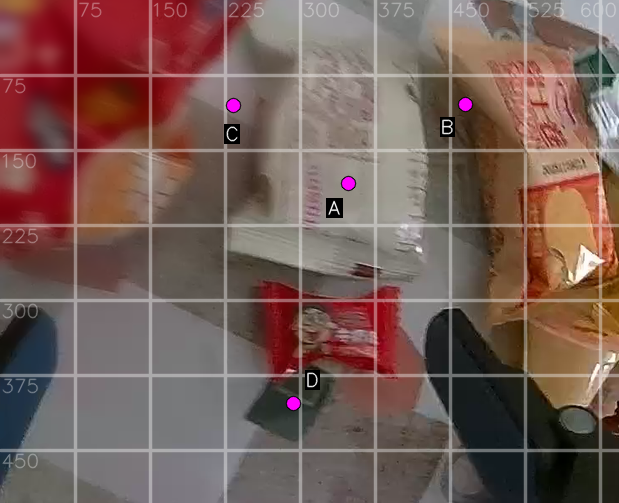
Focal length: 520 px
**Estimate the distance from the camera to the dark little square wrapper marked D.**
6 inches

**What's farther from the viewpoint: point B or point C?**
Point B

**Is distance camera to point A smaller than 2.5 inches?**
No

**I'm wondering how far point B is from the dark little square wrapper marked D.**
5 inches

